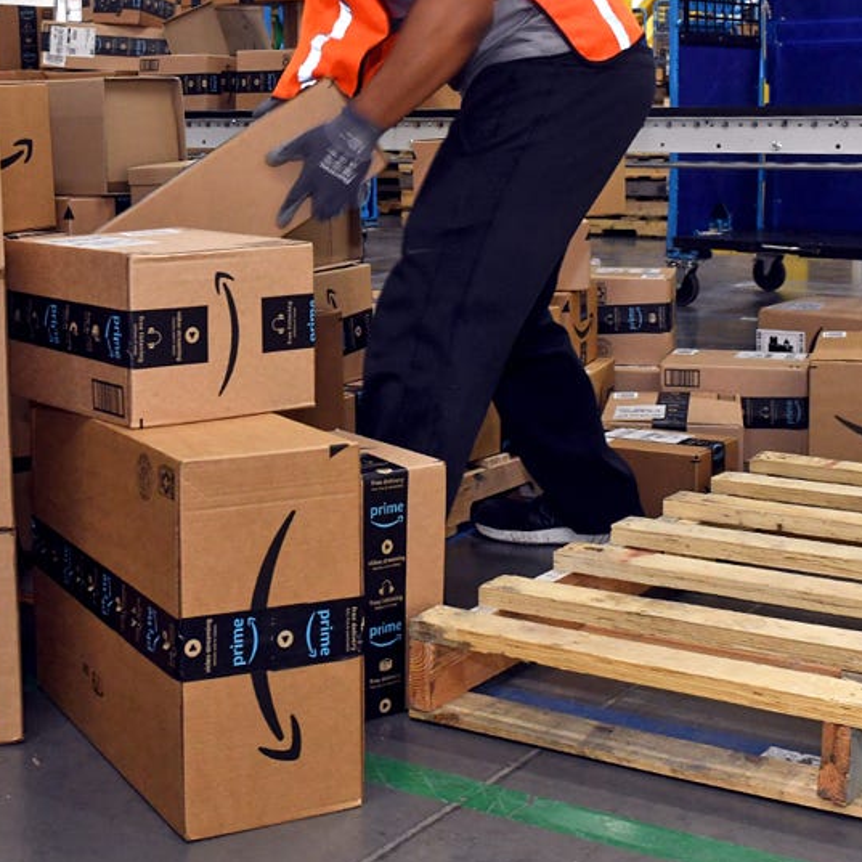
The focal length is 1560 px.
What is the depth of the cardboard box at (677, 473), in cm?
379.5
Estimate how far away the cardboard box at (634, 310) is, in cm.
489.5
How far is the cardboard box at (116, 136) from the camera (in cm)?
365.6
